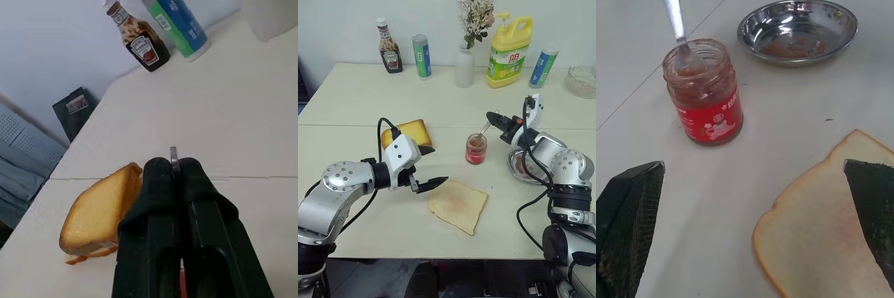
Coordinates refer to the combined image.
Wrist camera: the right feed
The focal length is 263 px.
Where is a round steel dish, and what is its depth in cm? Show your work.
Position in the image: (849, 34)
Edge pixels: (737, 32), (856, 32)
Size in the image = 856 - 737 = 119 px
Real size ≈ 13.8 cm
Distance from the camera = focal length * real size / size in the image = 263 * 13.8 / 119 = 30.5 cm
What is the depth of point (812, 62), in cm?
29.3
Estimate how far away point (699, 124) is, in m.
0.218
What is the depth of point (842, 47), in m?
0.281
